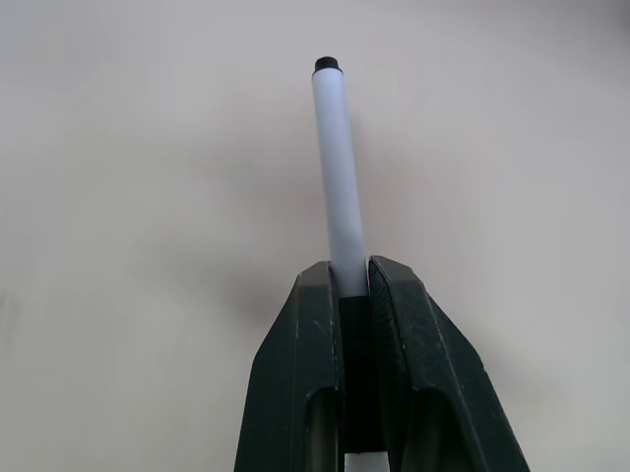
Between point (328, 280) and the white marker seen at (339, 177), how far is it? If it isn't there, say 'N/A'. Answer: Just about 2.9 centimetres.
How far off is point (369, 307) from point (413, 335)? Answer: My estimate is 1.9 centimetres.
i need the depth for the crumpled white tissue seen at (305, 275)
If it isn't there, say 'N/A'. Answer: N/A
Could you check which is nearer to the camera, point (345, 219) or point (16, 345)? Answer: Point (345, 219) is the nearer one.
